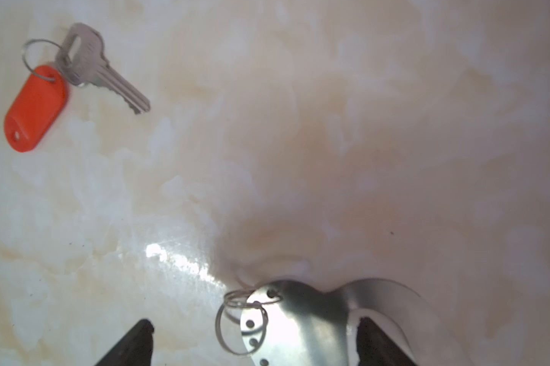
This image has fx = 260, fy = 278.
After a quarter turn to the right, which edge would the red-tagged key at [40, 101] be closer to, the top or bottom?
top

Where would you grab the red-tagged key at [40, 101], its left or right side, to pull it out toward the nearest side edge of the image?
left

